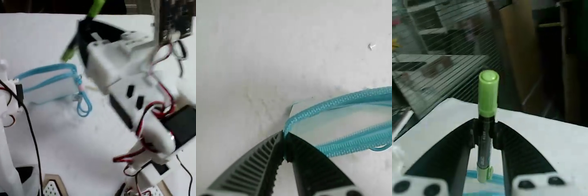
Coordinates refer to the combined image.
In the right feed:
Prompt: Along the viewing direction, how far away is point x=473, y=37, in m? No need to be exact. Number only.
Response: 1.02

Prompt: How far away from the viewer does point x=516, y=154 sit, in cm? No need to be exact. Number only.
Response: 10

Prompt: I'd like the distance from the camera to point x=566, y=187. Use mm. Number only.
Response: 75

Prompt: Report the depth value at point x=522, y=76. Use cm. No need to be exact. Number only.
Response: 136

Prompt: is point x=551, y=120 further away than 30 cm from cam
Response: Yes

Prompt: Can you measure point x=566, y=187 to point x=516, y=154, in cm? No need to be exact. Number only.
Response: 3

